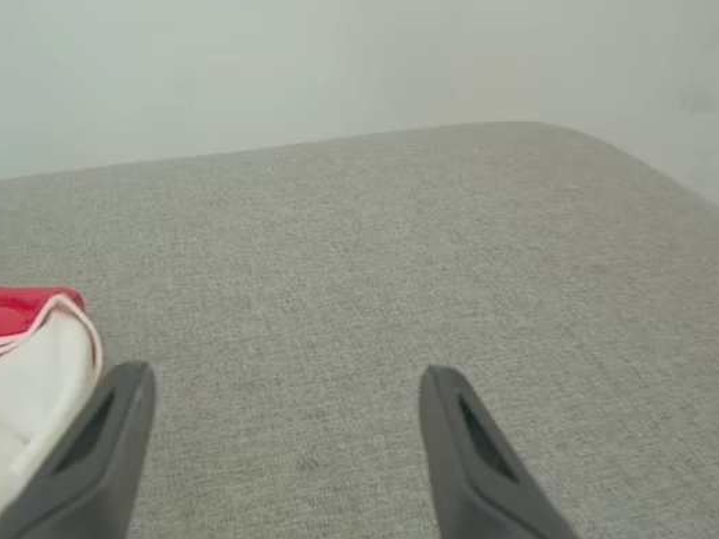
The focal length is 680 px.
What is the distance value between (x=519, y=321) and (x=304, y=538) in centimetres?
12.5

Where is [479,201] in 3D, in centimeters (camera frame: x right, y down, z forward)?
(6.0, -3.5, 36.0)

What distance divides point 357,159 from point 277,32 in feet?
0.755

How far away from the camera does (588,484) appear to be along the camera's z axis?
204 mm

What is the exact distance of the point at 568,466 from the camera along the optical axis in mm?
209

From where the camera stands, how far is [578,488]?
0.202 m

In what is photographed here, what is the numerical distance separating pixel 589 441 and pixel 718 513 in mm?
38

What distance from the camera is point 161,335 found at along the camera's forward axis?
24.8cm

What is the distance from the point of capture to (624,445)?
218 mm

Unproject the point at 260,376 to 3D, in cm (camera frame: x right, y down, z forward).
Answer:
(-3.5, 3.7, 23.3)

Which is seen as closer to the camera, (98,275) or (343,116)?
(98,275)

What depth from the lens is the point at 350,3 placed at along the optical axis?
1.939 ft

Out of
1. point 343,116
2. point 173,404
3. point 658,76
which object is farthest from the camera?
point 658,76

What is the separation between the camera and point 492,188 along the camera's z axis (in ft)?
1.231

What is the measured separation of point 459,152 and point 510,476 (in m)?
0.363

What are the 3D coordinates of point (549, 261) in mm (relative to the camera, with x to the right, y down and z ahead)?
(81, -3, 308)

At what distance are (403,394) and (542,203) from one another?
171 millimetres

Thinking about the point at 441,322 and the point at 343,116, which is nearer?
the point at 441,322

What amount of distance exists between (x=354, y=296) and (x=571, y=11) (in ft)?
1.631

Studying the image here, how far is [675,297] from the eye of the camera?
0.956 feet

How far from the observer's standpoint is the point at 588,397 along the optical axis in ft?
0.767

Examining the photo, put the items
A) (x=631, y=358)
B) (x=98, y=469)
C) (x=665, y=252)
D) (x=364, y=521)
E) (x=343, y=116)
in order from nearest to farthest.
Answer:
(x=98, y=469) < (x=364, y=521) < (x=631, y=358) < (x=665, y=252) < (x=343, y=116)

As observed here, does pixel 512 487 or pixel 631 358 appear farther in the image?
pixel 631 358
